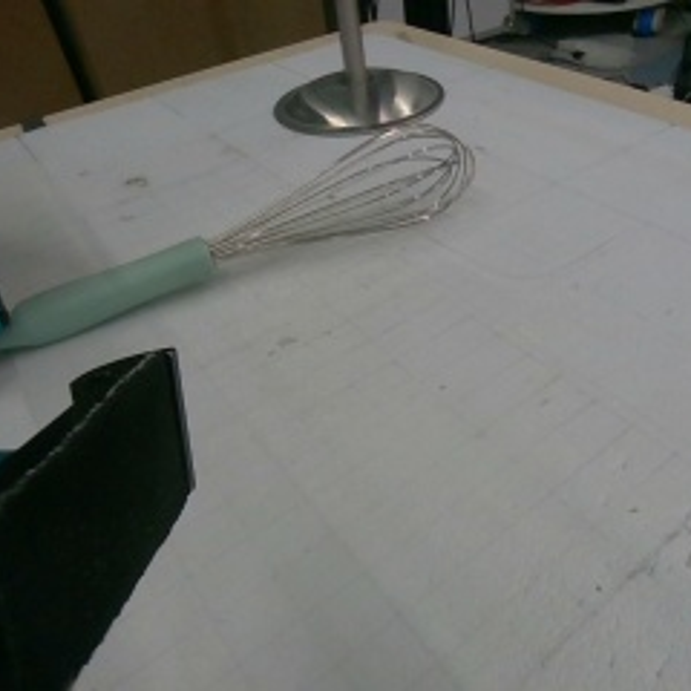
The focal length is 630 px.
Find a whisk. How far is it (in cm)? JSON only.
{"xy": [393, 182], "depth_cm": 41.6}
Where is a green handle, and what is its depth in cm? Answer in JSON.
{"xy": [76, 306], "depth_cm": 31.4}
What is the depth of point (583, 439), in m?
0.248
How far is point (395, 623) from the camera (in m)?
0.198
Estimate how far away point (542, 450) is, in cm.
24.5
